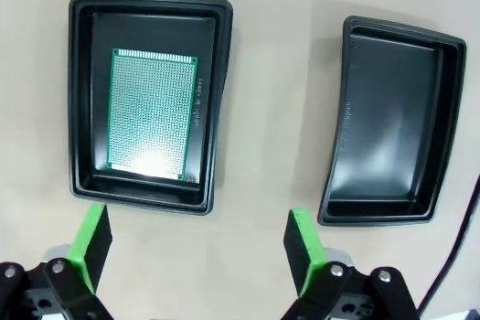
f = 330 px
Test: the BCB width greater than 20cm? no
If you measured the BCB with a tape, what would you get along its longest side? I make the BCB about 12.0cm.
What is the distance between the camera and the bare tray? Maybe 28.5cm.
